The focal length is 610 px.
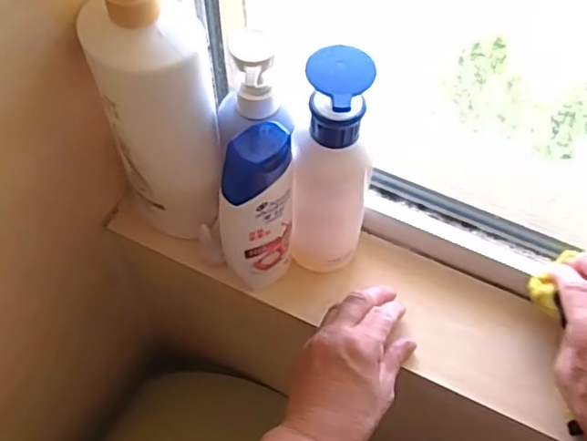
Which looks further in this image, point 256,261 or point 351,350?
point 256,261

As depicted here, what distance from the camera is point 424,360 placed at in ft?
1.689

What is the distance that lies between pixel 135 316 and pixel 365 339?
34.5cm

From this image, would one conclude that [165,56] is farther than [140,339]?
No

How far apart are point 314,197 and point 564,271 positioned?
0.691ft

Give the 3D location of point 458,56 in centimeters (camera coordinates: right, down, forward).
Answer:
(17.0, -16.9, 62.6)

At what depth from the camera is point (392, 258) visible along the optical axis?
55.1 cm

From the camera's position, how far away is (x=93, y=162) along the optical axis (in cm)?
49.5

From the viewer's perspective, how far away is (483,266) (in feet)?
1.700

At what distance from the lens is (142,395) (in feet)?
2.429

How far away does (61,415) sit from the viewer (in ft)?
2.038

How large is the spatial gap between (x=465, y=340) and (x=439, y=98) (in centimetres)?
26.0

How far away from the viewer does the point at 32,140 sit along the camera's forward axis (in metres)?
0.426

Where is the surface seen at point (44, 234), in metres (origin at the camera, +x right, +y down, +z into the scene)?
(-0.200, 0.011, 0.487)

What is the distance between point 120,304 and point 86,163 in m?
0.211

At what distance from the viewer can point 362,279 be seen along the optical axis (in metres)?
0.548

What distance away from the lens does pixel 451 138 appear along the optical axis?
639 mm

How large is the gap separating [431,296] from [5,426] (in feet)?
1.300

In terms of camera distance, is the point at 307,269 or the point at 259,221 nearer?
the point at 259,221

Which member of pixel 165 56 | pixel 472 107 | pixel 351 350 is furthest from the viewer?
pixel 472 107

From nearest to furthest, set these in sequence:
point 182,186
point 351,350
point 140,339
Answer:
point 351,350 → point 182,186 → point 140,339

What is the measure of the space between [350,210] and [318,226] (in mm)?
29

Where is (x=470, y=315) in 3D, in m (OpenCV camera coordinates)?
(0.153, 0.082, 0.523)
